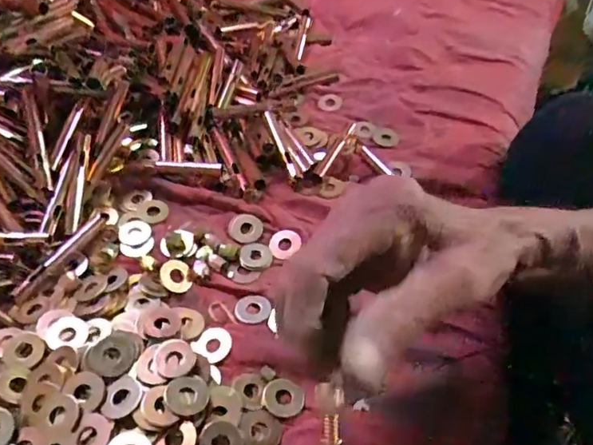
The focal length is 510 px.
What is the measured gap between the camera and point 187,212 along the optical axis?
41.6cm

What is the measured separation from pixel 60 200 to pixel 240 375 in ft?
0.65

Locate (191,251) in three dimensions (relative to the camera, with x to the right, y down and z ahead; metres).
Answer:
(-0.081, 0.022, 0.391)

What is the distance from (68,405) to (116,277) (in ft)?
0.34

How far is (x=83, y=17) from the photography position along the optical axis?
1.760 ft

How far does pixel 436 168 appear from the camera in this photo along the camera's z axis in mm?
467

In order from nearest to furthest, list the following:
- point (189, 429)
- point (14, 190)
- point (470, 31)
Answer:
point (189, 429), point (14, 190), point (470, 31)

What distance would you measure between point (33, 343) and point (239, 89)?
0.31 m

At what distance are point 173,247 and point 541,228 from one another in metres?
0.25

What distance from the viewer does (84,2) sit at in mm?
559

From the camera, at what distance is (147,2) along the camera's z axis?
23.02 inches

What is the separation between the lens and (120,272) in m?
0.37

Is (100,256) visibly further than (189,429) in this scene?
Yes

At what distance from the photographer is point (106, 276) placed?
0.36 meters

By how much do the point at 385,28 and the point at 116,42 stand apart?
323 millimetres

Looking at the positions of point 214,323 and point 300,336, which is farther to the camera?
point 214,323

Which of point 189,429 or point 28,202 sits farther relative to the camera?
point 28,202

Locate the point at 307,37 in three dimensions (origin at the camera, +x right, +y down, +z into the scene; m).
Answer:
(0.013, -0.220, 0.620)

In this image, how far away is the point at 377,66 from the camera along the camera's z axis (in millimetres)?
579

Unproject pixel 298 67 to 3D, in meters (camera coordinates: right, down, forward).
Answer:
(0.002, -0.169, 0.568)

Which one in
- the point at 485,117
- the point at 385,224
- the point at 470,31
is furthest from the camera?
the point at 470,31

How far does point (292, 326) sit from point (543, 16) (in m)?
0.66

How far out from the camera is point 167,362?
0.998 ft
